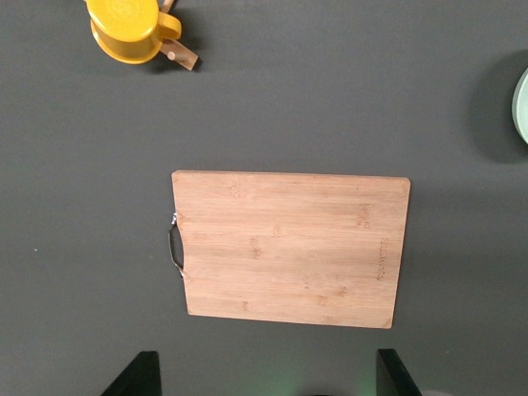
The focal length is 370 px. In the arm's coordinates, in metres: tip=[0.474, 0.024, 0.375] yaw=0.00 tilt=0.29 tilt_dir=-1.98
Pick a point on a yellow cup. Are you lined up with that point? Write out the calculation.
Yellow cup: at (131, 29)
Going straight down, the gripper lands at: (315, 186)
Gap right in the picture ~ -0.184 m
Gap up in the picture ~ 0.186 m
Picture right, in the arm's axes = (cos(yaw), sin(yaw)) = (cos(0.00), sin(0.00)) = (1.000, 0.000)
Picture up, in the arm's axes = (-sin(yaw), cos(yaw)) = (0.000, 1.000)
Move = gap right * picture right + gap up * picture up = -0.184 * (1.000, 0.000) + 0.186 * (0.000, 1.000) = (-0.184, 0.186) m
Target = tip + move = (0.474, 0.024) + (-0.184, 0.186) = (0.290, 0.210) m
Distance to move = sqrt((-0.184)**2 + 0.186**2) = 0.262 m
Lined up (within 0.02 m)? 0.262 >= 0.02, so no
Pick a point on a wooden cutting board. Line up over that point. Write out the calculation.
Wooden cutting board: at (284, 248)
Going straight down, the gripper lands at: (315, 186)
Gap right in the picture ~ -0.046 m
Gap up in the picture ~ -0.093 m
Picture right, in the arm's axes = (cos(yaw), sin(yaw)) = (cos(0.00), sin(0.00)) = (1.000, 0.000)
Picture up, in the arm's axes = (-sin(yaw), cos(yaw)) = (0.000, 1.000)
Move = gap right * picture right + gap up * picture up = -0.046 * (1.000, 0.000) + (-0.093) * (0.000, 1.000) = (-0.046, -0.093) m
Target = tip + move = (0.474, 0.024) + (-0.046, -0.093) = (0.428, -0.069) m
Distance to move = sqrt((-0.046)**2 + (-0.093)**2) = 0.104 m
Already lined up (within 0.02 m)? 0.104 >= 0.02, so no
